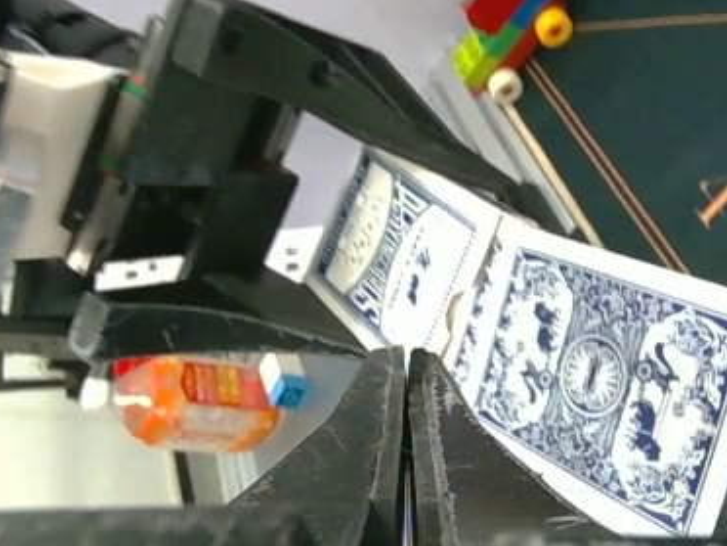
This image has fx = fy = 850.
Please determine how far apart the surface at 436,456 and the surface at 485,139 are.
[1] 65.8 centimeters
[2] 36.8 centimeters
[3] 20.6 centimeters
1
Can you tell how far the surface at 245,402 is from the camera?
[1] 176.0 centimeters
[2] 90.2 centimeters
2
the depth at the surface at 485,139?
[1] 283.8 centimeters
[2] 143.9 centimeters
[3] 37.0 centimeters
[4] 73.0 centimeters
4
